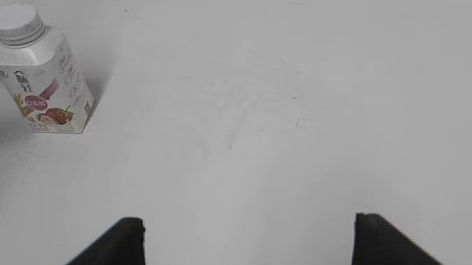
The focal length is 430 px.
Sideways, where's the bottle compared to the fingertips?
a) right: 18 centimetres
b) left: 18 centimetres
b
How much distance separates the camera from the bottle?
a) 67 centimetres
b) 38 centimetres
b
